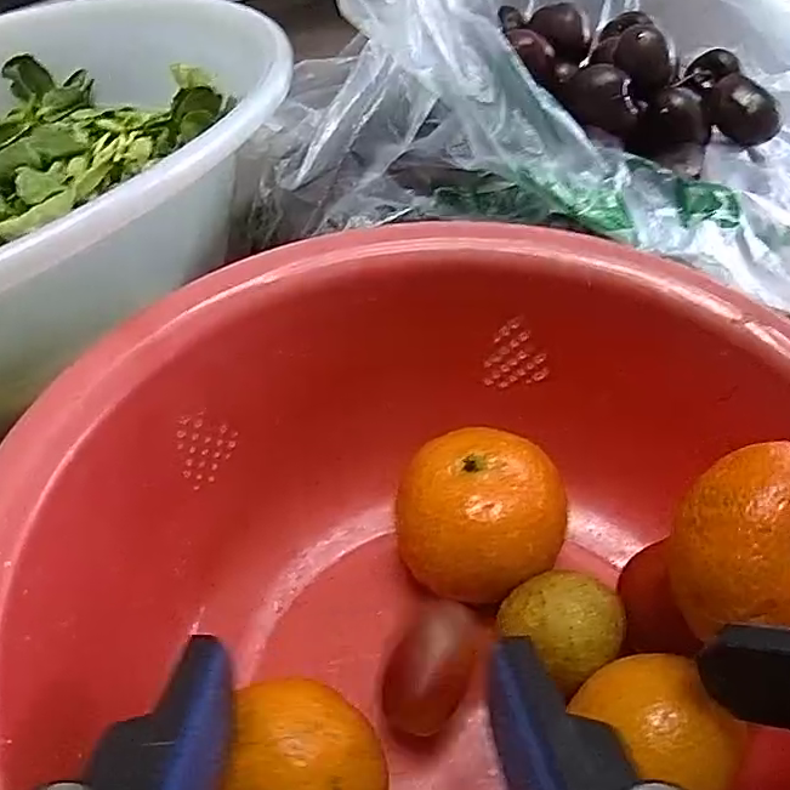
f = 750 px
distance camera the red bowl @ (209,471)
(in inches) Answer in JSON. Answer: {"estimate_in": 6.5}
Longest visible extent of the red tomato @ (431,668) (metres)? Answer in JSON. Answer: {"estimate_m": 0.028}
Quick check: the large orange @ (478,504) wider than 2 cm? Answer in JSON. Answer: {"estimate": true}
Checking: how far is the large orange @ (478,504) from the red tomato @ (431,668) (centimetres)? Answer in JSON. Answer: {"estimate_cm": 3.5}
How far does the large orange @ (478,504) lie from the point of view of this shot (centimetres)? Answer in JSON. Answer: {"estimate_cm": 15.4}
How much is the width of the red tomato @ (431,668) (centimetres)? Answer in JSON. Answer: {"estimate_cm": 1.7}
